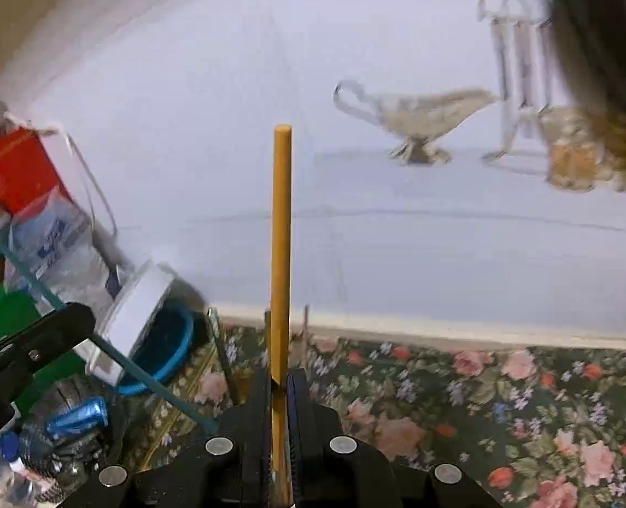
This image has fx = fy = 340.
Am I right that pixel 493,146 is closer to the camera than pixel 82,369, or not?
yep
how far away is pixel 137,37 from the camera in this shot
In camera coordinates, pixel 137,37 has a depth of 26.4 centimeters.
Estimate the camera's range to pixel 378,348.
The distance from the camera to pixel 378,348 is 42.2 centimeters.
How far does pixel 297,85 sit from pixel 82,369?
Pixel 82,369 and pixel 297,85 sit about 49.7 centimeters from each other.
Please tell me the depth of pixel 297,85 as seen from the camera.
The distance between the lens and pixel 297,85 is 27.1 centimeters.
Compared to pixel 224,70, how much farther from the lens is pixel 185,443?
The difference in camera distance, pixel 185,443 minus pixel 224,70, is 8.8 centimeters.
